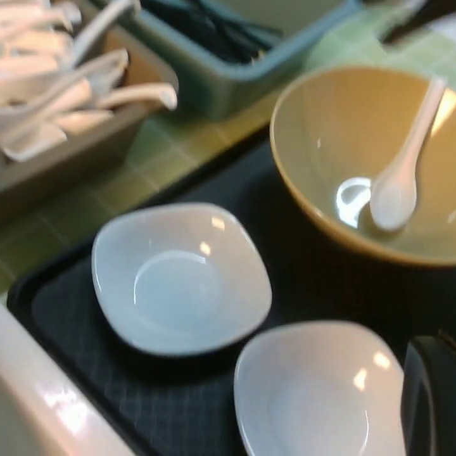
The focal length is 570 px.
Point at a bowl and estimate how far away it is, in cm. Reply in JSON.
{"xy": [182, 285], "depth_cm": 43.9}
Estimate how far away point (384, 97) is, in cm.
54.1
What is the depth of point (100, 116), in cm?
45.6
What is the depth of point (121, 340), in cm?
41.1
